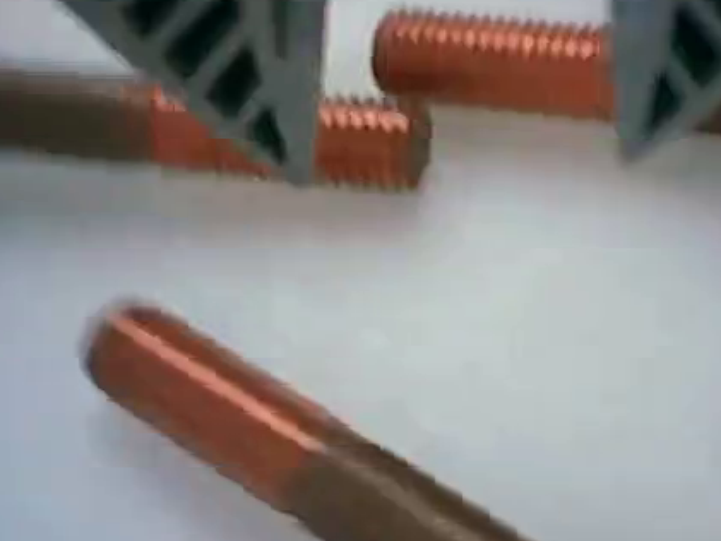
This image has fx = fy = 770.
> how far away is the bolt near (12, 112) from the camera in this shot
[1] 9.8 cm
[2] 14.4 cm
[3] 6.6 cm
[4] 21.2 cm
[2] 14.4 cm
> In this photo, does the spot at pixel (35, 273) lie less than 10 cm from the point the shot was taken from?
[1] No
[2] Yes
[1] No
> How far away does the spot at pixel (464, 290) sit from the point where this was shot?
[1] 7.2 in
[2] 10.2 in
[1] 7.2 in
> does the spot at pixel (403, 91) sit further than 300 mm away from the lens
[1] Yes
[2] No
[2] No
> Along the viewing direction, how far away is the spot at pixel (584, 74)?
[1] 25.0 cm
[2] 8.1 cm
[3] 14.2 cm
[3] 14.2 cm
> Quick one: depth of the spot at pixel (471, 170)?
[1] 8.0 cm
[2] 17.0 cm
[2] 17.0 cm
